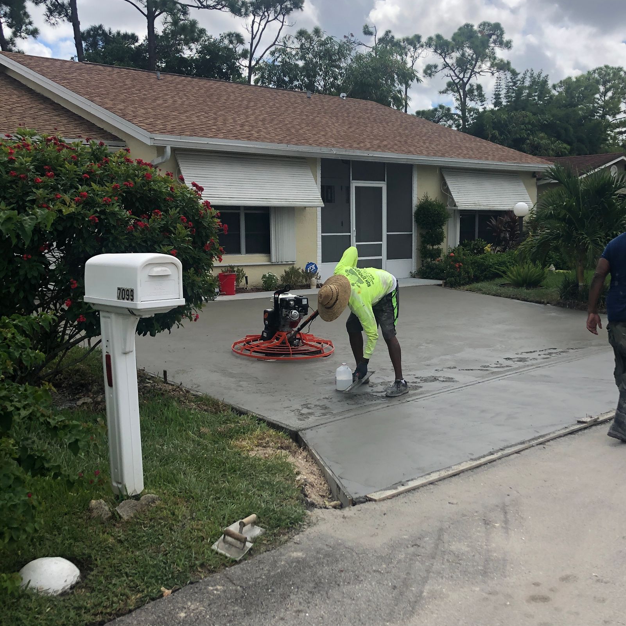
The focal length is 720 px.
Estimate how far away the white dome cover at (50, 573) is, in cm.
339.1
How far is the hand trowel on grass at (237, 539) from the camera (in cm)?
384.2
